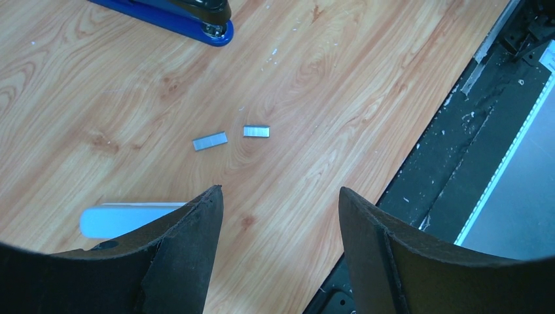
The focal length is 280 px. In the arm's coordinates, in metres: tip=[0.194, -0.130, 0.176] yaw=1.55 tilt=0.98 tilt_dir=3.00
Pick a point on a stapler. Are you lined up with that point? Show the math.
Stapler: pixel (193, 17)
Going straight down, the gripper lands at: (252, 187)
Gap right in the image ≈ -0.067 m
Gap up in the image ≈ 0.172 m
Image right, in the arm's axes = (cos(yaw), sin(yaw)) = (cos(1.55), sin(1.55)) = (0.021, 1.000)
Image up, in the arm's axes = (-sin(yaw), cos(yaw)) = (-1.000, 0.021)
Move = gap right * image right + gap up * image up = -0.067 * (0.021, 1.000) + 0.172 * (-1.000, 0.021) = (-0.173, -0.063) m
Goal = tip + move = (0.194, -0.130) + (-0.173, -0.063) = (0.021, -0.193) m
Length of the move = sqrt((-0.173)^2 + (-0.063)^2) = 0.184 m
Lined up (within 0.02 m)? 0.184 >= 0.02, so no
